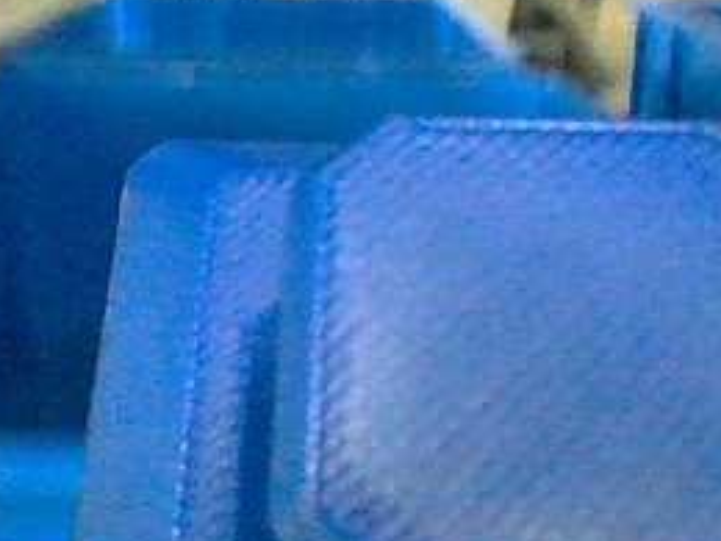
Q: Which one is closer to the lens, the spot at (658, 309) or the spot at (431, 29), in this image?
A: The spot at (658, 309)
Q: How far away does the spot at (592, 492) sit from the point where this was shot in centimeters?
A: Approx. 6.2 centimeters
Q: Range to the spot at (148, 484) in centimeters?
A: Approx. 6.5 centimeters
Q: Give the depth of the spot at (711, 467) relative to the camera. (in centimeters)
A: Approx. 6.2 centimeters
